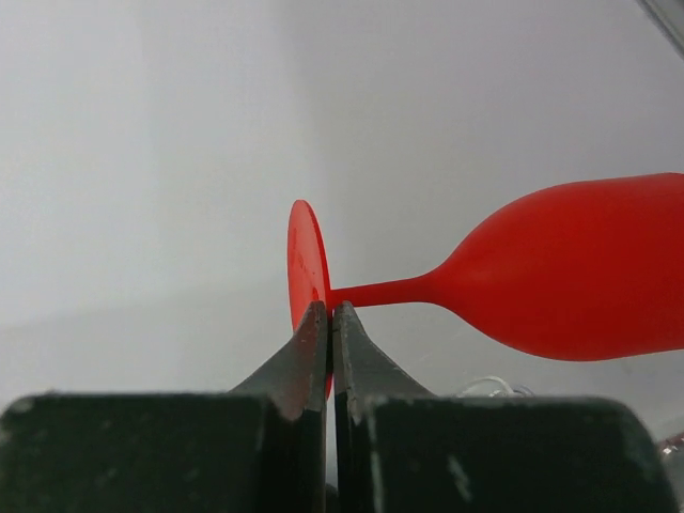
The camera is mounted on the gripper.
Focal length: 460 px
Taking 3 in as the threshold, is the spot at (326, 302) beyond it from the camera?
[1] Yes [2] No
[1] Yes

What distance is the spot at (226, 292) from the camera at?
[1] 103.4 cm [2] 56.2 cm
[2] 56.2 cm

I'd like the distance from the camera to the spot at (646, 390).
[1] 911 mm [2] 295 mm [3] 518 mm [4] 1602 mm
[3] 518 mm

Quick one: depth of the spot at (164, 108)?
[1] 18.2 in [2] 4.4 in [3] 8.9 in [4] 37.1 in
[1] 18.2 in

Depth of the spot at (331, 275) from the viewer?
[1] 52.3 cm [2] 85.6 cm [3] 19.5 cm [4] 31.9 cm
[1] 52.3 cm

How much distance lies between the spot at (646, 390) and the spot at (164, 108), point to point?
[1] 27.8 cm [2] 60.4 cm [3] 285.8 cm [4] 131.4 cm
[2] 60.4 cm

